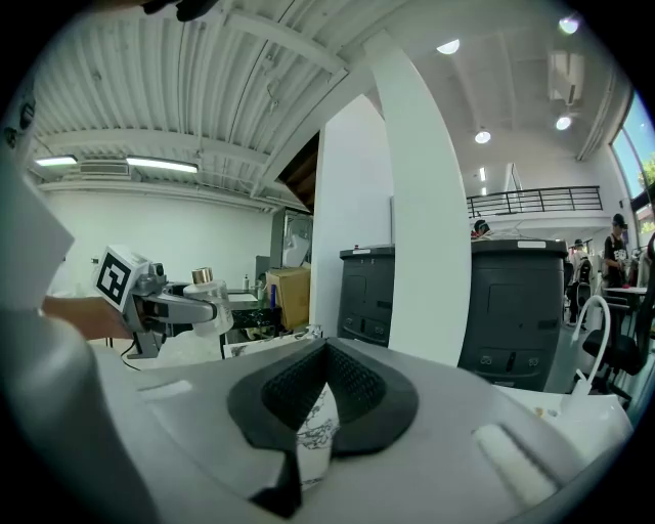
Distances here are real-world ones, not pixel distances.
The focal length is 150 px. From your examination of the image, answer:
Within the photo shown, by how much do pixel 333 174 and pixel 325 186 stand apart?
16.7 cm

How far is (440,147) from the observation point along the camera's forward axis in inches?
12.12

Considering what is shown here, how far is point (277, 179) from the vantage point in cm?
232.9

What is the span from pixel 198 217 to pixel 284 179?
200.9 centimetres

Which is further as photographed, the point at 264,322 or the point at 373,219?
the point at 373,219

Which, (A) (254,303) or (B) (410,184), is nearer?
(B) (410,184)

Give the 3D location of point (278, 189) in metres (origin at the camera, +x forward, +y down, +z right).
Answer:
(2.706, -1.368, -0.927)

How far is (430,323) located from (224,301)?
45.4 cm

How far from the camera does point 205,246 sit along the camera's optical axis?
266.4cm

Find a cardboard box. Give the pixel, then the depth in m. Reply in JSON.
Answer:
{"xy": [289, 296], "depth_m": 1.151}

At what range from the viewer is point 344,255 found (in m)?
0.957

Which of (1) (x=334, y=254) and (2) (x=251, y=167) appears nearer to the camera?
(1) (x=334, y=254)

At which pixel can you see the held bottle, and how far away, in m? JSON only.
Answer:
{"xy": [208, 296], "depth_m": 0.180}

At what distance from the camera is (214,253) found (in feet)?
9.105

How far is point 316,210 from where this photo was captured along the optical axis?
1204 millimetres

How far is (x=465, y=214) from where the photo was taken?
0.285 meters

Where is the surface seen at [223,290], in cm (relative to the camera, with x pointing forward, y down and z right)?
(20.1, 4.2, -15.4)

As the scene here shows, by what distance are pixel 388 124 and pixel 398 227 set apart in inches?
16.28

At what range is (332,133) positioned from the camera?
4.049 feet
